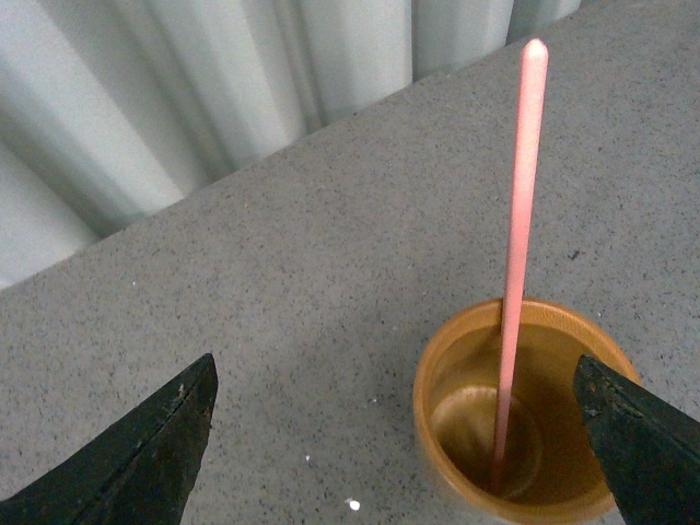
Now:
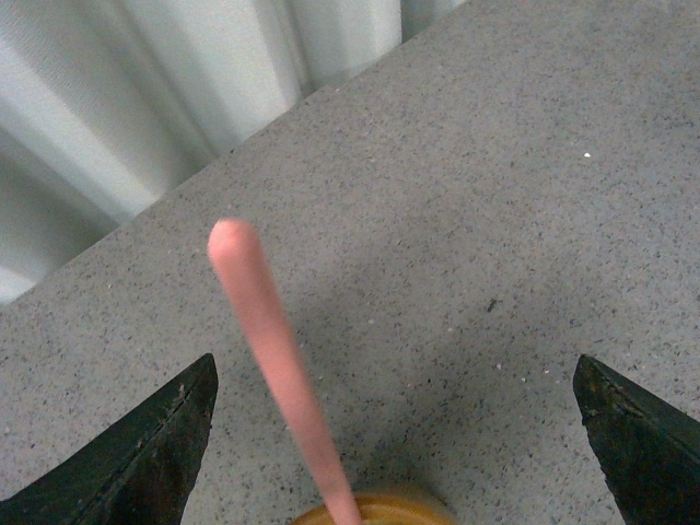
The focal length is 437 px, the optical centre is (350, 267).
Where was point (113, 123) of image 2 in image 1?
[277, 71]
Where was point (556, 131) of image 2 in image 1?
[641, 127]
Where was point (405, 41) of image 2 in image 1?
[509, 43]
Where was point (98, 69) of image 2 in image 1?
[277, 26]
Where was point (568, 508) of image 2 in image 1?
hidden
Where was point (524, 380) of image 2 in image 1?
[600, 315]
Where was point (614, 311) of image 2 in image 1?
[683, 271]
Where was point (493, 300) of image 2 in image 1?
[577, 251]
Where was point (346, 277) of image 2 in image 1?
[450, 220]
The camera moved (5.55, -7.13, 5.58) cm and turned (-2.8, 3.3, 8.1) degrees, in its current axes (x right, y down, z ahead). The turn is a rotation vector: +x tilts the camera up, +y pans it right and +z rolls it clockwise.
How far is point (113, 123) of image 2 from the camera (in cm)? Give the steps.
Match in image 1: (277, 71)
Lens distortion: small
With the camera's turn undone = (277, 71) rotated by (2.8, -3.3, -8.1) degrees = (219, 57)
Parallax in x = 219 - 113 = 106 px
Pixels from centre = 219 - 350 = -131 px
Depth = (focal length * move right - pixels from centre * move ahead) / parallax = (437 * 5.55 - (-131) * 5.58) / 106 = (2425.35 - (-730.98)) / 106 = 3156.33 / 106 = 29.8 cm
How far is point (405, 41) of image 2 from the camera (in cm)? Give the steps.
Match in image 1: (509, 43)
Lens distortion: small
With the camera's turn undone = (509, 43) rotated by (2.8, -3.3, -8.1) degrees = (450, 1)
Parallax in x = 450 - 405 = 45 px
Pixels from centre = 450 - 350 = 100 px
Depth = (focal length * move right - pixels from centre * move ahead) / parallax = (437 * 5.55 - 100 * 5.58) / 45 = (2425.35 - 558) / 45 = 1867.35 / 45 = 41.5 cm
